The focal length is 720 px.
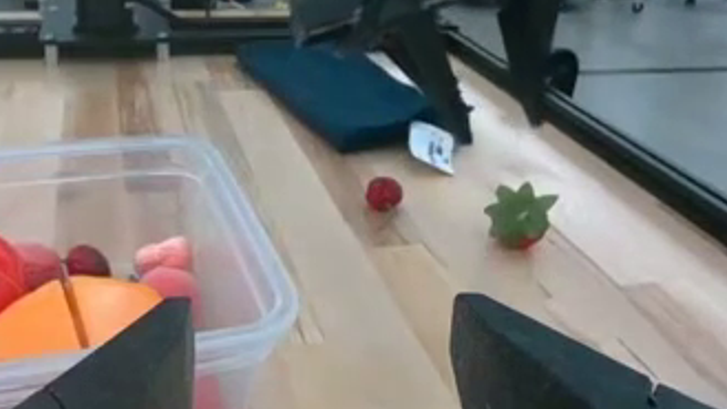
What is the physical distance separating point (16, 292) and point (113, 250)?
0.099 metres

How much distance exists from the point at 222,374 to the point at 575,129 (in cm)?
44.2

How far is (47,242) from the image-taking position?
360 mm

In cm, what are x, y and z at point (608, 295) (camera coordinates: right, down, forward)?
(13.1, 4.9, 41.3)

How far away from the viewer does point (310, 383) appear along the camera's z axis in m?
0.320

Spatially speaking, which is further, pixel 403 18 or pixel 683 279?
pixel 683 279

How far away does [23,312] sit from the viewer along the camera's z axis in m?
0.272

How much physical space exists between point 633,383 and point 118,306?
9.71 inches

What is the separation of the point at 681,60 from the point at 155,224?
3.866 metres

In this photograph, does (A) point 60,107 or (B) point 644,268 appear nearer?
(B) point 644,268

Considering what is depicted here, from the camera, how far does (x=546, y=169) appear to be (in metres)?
0.553

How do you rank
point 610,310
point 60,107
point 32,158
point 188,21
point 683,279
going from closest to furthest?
point 32,158 → point 610,310 → point 683,279 → point 60,107 → point 188,21

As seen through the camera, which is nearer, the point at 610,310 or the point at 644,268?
the point at 610,310

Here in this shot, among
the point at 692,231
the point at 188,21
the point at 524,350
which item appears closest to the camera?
the point at 524,350

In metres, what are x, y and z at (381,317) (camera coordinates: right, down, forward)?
(0.007, 0.057, 0.369)

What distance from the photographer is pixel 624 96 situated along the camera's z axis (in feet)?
10.697

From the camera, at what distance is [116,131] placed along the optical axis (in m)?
0.530

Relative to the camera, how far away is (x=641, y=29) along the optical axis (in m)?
4.248

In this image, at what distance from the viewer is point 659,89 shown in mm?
3364

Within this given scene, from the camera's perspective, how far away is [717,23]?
4530 millimetres

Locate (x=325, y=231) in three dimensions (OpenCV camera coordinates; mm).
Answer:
(-24, 16, 438)

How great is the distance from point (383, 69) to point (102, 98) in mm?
251

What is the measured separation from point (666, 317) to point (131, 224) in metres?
0.287
